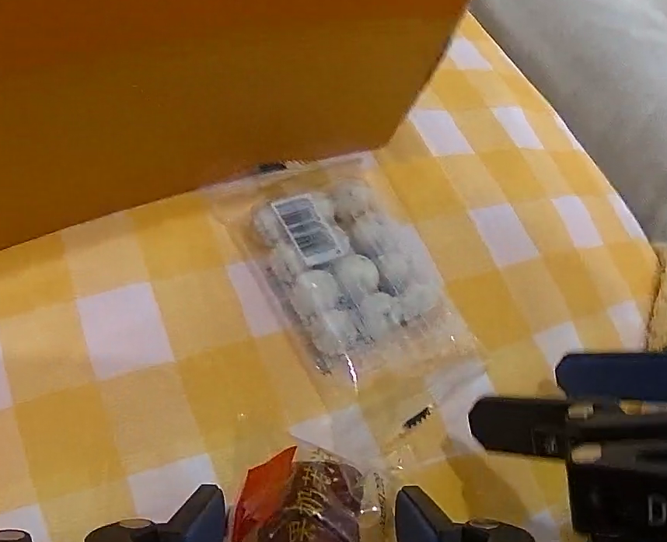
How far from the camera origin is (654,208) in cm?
42.5

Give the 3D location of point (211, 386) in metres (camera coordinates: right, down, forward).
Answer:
(-0.040, 0.037, 0.184)

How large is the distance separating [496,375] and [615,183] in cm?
31.0

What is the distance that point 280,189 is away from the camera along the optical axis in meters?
0.23

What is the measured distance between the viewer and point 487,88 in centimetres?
31.6

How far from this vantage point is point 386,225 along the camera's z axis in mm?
225

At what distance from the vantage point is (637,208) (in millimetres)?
434

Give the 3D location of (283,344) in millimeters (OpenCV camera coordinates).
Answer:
(-17, 25, 200)

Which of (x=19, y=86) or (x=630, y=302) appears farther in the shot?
(x=630, y=302)

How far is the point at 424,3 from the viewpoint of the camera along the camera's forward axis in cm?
19.0

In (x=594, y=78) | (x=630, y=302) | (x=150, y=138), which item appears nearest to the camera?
(x=150, y=138)

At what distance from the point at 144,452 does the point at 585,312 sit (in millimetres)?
199

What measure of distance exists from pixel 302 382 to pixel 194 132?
94 millimetres

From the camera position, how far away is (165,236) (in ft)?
0.68

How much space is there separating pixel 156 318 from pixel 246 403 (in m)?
0.04

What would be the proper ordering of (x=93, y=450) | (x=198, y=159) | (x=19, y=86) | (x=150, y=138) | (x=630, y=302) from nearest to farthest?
1. (x=19, y=86)
2. (x=93, y=450)
3. (x=150, y=138)
4. (x=198, y=159)
5. (x=630, y=302)

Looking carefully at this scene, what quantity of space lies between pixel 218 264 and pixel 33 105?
0.09 metres

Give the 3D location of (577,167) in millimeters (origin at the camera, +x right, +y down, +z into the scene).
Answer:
(139, -63, 310)

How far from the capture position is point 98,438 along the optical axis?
0.539 ft

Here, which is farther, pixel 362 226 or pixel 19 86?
pixel 362 226

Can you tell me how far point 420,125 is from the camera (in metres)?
0.28

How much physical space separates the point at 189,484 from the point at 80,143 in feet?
0.37
